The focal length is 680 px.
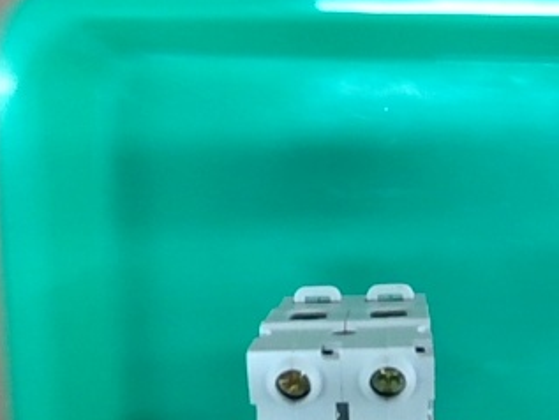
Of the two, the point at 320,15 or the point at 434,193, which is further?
the point at 434,193

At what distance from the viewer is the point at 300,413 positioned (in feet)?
0.42

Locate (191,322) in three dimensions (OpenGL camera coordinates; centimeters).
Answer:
(-3.2, -4.2, -26.2)

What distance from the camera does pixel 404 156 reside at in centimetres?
23.6

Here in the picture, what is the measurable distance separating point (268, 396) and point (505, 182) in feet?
0.44

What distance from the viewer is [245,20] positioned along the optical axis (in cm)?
21.6

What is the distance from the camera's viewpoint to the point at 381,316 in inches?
5.80

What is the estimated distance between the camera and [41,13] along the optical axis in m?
0.22

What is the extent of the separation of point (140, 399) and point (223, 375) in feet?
0.11

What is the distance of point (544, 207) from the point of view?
0.23 metres

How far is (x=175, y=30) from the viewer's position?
229 mm

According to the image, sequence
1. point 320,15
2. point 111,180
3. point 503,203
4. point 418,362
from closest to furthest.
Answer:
point 418,362 → point 320,15 → point 503,203 → point 111,180

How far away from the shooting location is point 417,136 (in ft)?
0.77

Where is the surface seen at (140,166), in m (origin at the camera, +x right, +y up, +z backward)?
(-0.049, 0.015, -0.256)

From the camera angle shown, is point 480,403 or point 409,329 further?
point 480,403

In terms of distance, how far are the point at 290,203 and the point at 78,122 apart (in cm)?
7.6

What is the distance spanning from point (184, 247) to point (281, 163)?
0.05 metres

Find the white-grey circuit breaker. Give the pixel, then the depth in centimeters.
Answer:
(342, 397), 12.8 centimeters
